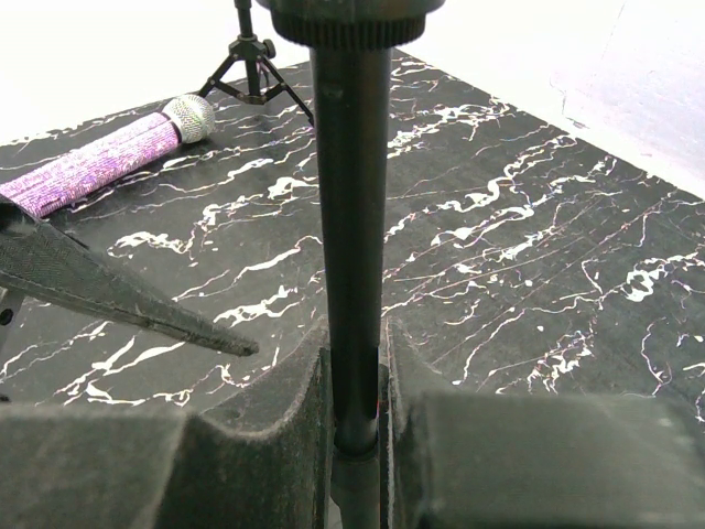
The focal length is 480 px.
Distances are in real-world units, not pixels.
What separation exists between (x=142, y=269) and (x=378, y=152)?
0.379 meters

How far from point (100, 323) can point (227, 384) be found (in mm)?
117

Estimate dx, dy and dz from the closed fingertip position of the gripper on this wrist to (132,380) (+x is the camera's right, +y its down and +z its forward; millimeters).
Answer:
(-151, 60, 184)

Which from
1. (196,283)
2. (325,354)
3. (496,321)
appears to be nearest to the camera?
(325,354)

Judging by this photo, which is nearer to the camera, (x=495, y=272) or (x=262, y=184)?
(x=495, y=272)

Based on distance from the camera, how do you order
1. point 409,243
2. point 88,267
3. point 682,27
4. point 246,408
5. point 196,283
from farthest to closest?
1. point 682,27
2. point 409,243
3. point 196,283
4. point 88,267
5. point 246,408

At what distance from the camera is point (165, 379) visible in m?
0.334

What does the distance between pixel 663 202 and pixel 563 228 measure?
13.3 cm

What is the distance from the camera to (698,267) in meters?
0.411

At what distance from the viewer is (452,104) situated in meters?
0.636

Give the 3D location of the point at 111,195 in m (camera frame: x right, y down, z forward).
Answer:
(-0.236, -0.068, 0.485)

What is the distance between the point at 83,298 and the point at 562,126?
0.605 m

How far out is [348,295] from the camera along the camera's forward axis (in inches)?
3.81

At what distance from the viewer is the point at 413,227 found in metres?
0.449

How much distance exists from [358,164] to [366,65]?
1.6cm

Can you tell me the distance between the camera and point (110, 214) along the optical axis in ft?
1.519

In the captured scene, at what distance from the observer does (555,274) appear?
0.404 meters

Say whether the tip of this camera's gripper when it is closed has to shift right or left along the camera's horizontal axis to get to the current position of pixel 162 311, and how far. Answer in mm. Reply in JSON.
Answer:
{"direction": "left", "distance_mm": 58}

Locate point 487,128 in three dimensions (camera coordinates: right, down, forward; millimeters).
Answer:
(169, -170, 588)

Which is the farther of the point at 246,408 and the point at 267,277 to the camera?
the point at 267,277

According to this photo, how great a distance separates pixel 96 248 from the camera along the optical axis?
429mm

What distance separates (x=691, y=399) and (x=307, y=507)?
347 millimetres

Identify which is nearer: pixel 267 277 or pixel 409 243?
pixel 267 277

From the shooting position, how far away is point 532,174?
0.516 meters

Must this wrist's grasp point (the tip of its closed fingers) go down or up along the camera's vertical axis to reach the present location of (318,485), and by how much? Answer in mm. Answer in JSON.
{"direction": "down", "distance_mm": 23}

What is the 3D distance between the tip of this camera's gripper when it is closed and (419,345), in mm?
213

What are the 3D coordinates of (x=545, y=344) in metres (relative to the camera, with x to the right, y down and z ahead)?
(0.146, 0.060, 0.351)
